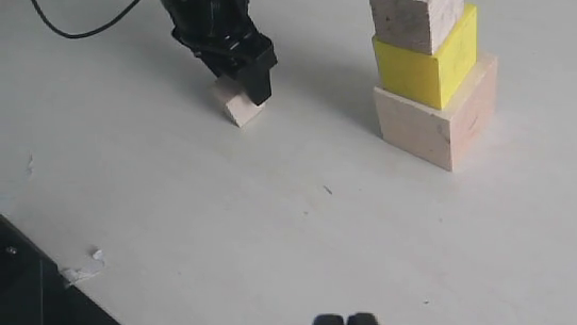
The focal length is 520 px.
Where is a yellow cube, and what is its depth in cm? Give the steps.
Pixel: (427, 79)
Edge pixels: (382, 81), (476, 49)
Span in the image = √((476 - 382)² + (81 - 49)²) = 99 px
Physical span ≈ 8.0 cm
Depth = focal length × physical span / span in the image = 520 × 8.0 / 99 = 42.0 cm
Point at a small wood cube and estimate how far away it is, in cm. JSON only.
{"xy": [417, 6], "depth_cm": 35.7}
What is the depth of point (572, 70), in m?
0.522
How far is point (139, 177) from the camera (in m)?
0.583
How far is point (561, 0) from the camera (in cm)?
56.9
